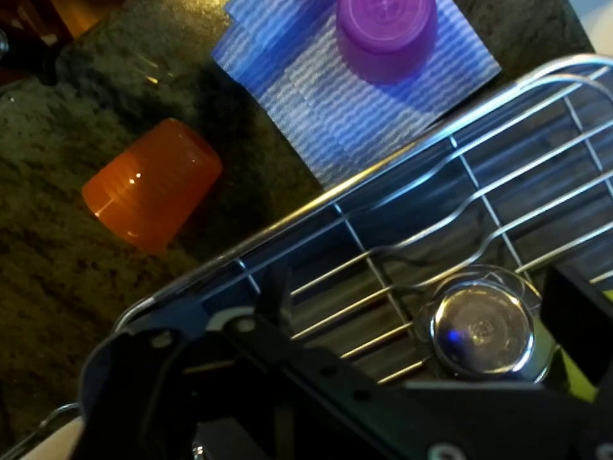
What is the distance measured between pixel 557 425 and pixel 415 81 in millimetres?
309

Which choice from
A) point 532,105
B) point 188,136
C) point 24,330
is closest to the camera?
point 532,105

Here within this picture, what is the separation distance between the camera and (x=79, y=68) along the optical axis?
405 mm

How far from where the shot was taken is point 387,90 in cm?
35.6

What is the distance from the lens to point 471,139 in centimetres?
31.3

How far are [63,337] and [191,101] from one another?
25.7 centimetres

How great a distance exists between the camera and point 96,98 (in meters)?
0.407

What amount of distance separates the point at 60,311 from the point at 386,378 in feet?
1.016

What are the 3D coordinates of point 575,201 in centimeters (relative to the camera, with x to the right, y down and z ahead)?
(18.2, -1.9, 30.9)

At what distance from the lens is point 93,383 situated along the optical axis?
26.9 cm

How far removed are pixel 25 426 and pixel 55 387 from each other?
5.9 centimetres

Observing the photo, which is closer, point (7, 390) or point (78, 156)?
point (78, 156)

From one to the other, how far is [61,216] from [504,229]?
1.232ft

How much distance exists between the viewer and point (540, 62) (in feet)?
1.107

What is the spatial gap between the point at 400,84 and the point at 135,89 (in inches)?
8.64

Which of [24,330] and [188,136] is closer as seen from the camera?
[188,136]

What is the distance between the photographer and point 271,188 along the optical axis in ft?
1.284

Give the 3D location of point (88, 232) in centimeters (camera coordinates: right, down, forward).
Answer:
(-19.6, 0.2, 43.1)

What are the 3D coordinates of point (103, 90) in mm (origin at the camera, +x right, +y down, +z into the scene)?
(-172, -118, 405)

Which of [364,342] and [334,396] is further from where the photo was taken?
[364,342]

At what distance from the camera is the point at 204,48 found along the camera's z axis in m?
0.382

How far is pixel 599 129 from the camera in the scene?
29.4 centimetres

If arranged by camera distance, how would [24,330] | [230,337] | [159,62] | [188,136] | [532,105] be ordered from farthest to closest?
[24,330] → [159,62] → [188,136] → [532,105] → [230,337]
